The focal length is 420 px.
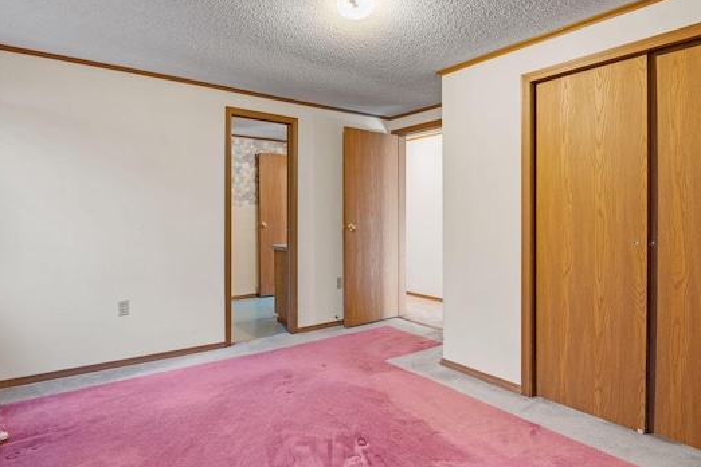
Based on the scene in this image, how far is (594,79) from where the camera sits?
2483 mm

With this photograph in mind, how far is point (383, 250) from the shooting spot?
475 cm

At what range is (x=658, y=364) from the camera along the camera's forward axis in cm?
225

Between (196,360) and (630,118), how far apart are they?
3.40 meters

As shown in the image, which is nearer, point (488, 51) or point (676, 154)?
point (676, 154)

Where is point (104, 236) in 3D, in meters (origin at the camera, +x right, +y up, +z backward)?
(-1.88, -0.03, -3.13)

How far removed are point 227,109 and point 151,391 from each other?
7.91 ft

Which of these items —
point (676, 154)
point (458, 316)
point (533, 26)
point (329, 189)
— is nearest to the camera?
point (676, 154)

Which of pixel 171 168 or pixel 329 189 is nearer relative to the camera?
pixel 171 168

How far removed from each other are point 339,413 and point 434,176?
4513 mm

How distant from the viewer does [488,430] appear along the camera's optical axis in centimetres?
230

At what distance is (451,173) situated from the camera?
10.6 feet

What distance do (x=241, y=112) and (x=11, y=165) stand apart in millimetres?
1804

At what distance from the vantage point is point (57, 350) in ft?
9.66

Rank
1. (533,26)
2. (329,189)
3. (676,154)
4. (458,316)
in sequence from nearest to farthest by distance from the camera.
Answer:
(676,154) < (533,26) < (458,316) < (329,189)

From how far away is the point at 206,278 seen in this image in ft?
11.9

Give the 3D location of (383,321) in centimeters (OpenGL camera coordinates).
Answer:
(36, -99, -471)

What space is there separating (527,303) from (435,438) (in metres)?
1.09

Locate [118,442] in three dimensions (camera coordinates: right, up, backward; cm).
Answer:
(-119, -107, -210)

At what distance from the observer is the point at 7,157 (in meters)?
2.76

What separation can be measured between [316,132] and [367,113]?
730 millimetres

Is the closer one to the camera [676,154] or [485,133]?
[676,154]

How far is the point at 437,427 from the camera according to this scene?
7.58 ft
